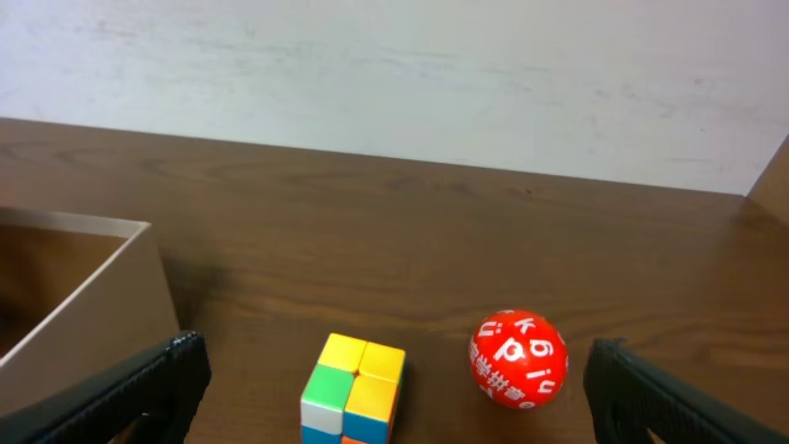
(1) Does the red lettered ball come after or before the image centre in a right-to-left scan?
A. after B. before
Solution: B. before
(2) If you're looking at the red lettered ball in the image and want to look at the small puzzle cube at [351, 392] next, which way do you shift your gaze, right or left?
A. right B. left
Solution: B. left
